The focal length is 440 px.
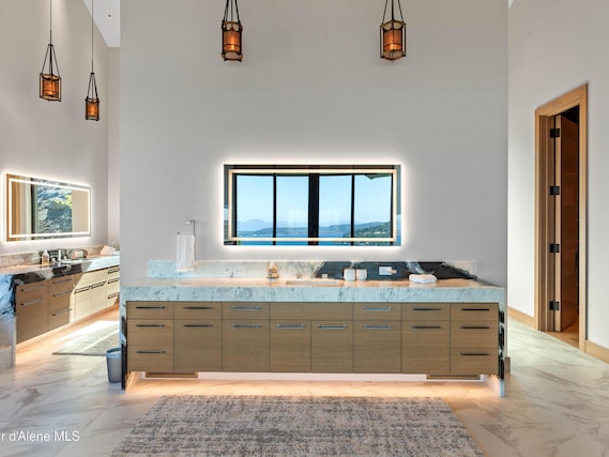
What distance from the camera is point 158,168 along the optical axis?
13.7ft

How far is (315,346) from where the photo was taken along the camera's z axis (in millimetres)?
3601

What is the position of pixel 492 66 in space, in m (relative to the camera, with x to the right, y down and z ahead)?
(1.75, -1.50, 4.04)

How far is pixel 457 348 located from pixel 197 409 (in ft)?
6.82

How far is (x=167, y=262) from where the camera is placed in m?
4.14

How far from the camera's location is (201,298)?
364 cm

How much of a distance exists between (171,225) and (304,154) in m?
1.43

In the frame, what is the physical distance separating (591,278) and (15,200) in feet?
21.9

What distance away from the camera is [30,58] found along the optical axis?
5.69 meters

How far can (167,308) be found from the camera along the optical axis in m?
3.64

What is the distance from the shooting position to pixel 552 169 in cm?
561

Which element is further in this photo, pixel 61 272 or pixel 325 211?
pixel 61 272

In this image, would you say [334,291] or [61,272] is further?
[61,272]

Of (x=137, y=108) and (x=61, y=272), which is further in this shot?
(x=61, y=272)

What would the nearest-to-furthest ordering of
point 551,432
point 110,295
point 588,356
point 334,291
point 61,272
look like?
1. point 551,432
2. point 334,291
3. point 588,356
4. point 61,272
5. point 110,295

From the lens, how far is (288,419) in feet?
10.1

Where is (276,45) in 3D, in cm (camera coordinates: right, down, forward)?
(-26, -173, 415)

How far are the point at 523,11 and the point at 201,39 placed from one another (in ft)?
15.3

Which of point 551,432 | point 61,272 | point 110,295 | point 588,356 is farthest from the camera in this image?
point 110,295

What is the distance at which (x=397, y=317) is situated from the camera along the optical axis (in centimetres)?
356

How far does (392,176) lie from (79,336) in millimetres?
4236

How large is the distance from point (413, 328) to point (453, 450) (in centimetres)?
107

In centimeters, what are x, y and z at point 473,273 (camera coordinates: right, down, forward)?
(157, 42, 406)
